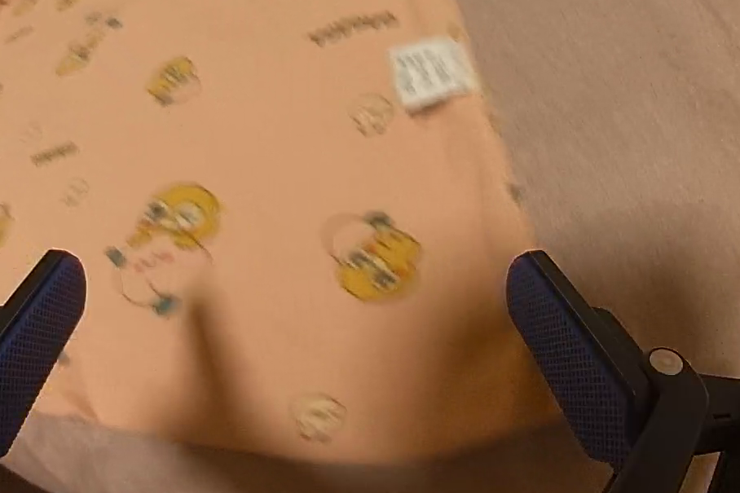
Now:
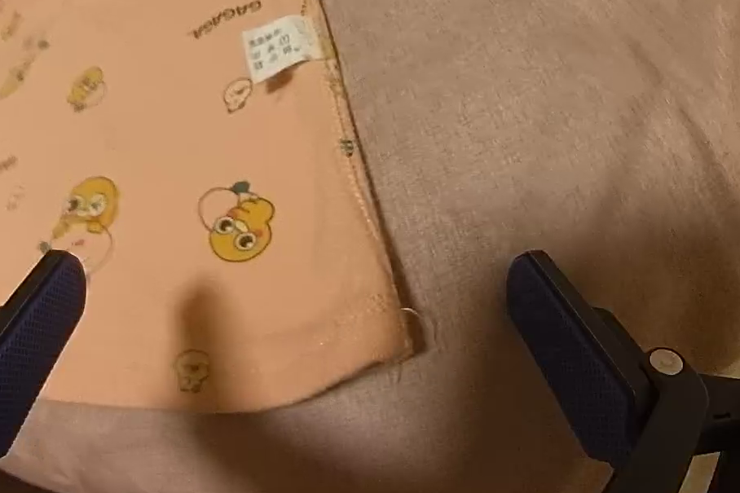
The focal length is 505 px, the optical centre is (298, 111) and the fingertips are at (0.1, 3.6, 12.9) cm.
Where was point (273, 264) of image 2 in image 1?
[419, 310]
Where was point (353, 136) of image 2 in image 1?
[516, 181]
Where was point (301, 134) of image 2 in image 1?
[458, 172]
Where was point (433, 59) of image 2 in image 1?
[590, 109]
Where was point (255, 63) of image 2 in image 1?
[405, 86]
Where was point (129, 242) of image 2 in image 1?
[232, 263]
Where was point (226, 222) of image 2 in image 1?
[361, 257]
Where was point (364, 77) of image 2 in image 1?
[522, 118]
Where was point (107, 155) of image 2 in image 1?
[201, 160]
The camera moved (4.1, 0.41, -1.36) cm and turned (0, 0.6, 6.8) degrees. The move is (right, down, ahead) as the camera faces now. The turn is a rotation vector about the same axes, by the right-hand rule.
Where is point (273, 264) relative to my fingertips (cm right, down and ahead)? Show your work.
Match in image 1: (419, 310)
Lens distortion: noticeable, but triangulation still works here
Corrected for the turn = (419, 310) rotated by (0, -0.6, -6.8) degrees = (436, 294)
Shift in x = 436 - 273 = 163 px
Pixels from centre = 436 - 298 = 138 px
Depth = (focal length * move right - pixels from centre * move ahead) / shift = (505 * 4.1 - 138 * (-1.36)) / 163 = (2070.5 - (-187.68)) / 163 = 2258.18 / 163 = 13.9 cm
Right of the camera = (x - centre x) * depth / focal length = (273 - 298) * 13.9 / 505 = -0.7 cm
Down from the camera = (y - centre y) * depth / focal length = (264 - 111) * 13.9 / 505 = 4.2 cm
Offset = (right, down, depth) - fingertips = (-0.7, 4.2, 13.9) - (0.1, 3.6, 12.9) = (-0.8, 0.6, 1.0) cm
Would closing now pinch that exact spot? maybe
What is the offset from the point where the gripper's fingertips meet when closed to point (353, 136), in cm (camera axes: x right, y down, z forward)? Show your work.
Match in image 1: (516, 181)
Lens distortion: too large to triangulate
Estimated depth: about 13.7 cm
Right of the camera = (x - centre x) * depth / focal length = (353 - 298) * 13.7 / 505 = 1.5 cm
Down from the camera = (y - centre y) * depth / focal length = (136 - 111) * 13.7 / 505 = 0.7 cm
Offset = (right, down, depth) - fingertips = (1.5, 0.7, 13.7) - (0.1, 3.6, 12.9) = (1.4, -2.9, 0.8) cm
Would closing now pinch that exact spot? no
